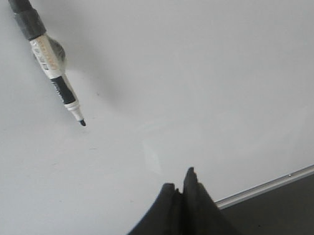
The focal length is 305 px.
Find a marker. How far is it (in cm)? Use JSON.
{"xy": [49, 62], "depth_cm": 28.8}
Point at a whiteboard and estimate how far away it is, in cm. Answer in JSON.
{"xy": [234, 93], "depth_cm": 38.9}
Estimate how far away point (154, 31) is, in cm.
32.7
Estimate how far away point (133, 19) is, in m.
0.316
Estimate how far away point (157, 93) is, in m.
0.359
